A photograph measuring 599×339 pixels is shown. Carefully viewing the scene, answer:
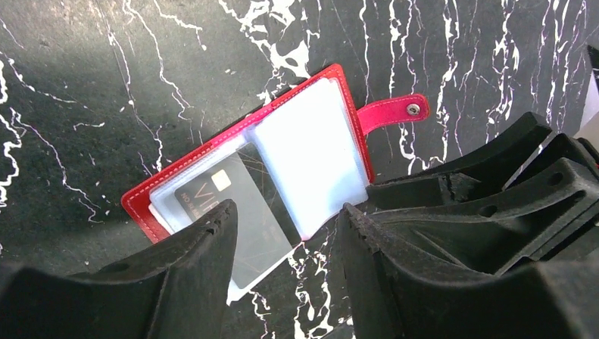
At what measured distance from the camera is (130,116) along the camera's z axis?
0.163 metres

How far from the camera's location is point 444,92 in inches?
11.76

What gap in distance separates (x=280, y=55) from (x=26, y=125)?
0.442 feet

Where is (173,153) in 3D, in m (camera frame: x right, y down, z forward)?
(-0.070, -0.009, 0.180)

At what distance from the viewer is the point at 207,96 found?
182 mm

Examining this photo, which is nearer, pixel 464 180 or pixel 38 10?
pixel 38 10

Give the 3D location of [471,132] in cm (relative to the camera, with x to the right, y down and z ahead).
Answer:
(17.9, -3.9, 34.3)

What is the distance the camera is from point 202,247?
0.091 m

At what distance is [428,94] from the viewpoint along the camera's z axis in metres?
0.287

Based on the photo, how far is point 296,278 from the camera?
25.9 cm

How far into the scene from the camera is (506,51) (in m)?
0.338

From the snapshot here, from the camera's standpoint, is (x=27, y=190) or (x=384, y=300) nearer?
(x=384, y=300)

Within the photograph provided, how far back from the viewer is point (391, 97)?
263 mm

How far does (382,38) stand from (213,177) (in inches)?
6.25

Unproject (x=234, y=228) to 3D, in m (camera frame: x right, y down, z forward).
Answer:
(-0.028, 0.025, 0.139)

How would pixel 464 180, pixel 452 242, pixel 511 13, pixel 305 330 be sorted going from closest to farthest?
pixel 452 242 → pixel 464 180 → pixel 305 330 → pixel 511 13

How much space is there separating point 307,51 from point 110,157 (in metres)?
0.131

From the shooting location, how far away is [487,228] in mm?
180

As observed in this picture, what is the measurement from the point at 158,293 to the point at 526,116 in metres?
0.226

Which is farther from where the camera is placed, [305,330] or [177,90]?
[305,330]

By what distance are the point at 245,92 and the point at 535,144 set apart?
17.3 centimetres

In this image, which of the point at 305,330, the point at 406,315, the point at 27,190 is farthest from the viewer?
the point at 305,330

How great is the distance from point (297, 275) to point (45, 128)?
0.191 m
